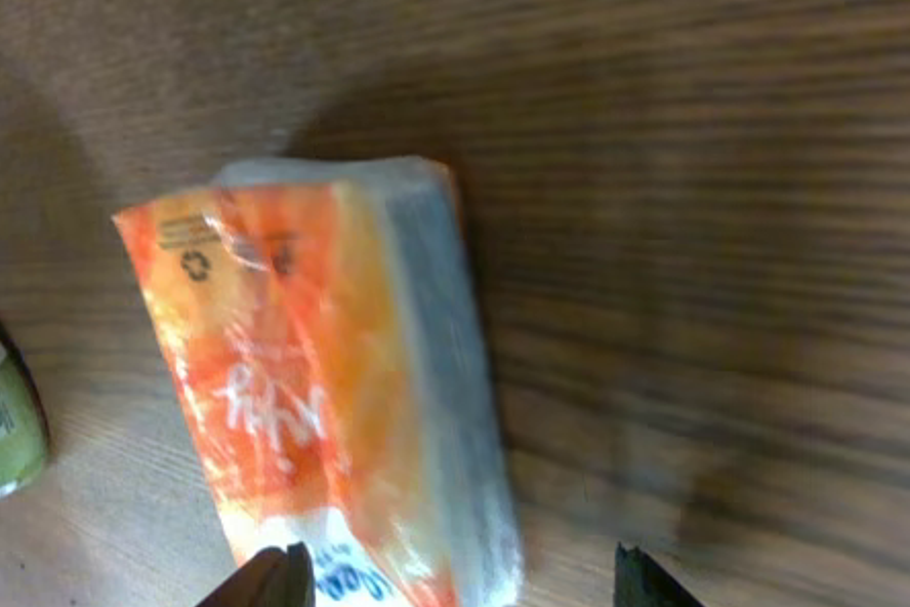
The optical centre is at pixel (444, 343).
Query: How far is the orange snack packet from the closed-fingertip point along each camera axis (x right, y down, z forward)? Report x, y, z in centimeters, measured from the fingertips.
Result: (-1.8, -4.3, -1.1)
